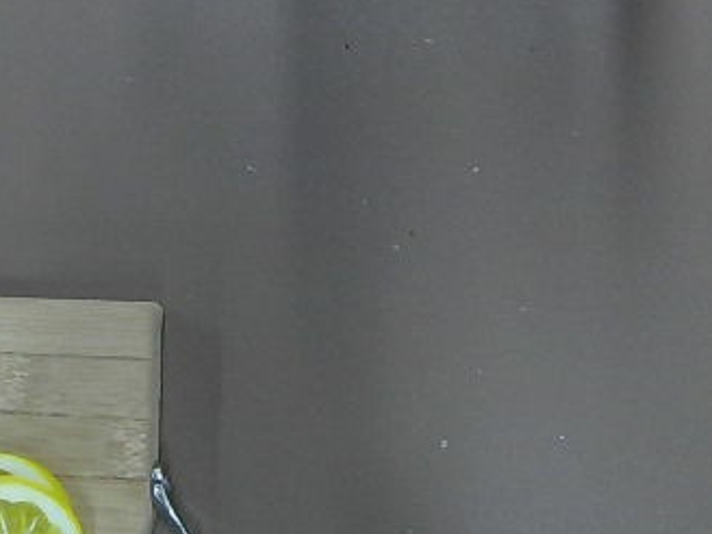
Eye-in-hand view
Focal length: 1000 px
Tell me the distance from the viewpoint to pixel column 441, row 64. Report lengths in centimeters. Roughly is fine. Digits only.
38
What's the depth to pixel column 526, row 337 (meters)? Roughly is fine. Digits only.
0.38
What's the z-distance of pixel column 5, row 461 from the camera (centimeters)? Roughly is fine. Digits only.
37
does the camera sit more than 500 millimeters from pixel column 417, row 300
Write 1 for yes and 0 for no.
0
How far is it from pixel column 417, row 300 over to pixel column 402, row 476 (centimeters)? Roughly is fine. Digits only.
7
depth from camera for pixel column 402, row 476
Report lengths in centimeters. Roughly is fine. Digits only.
38
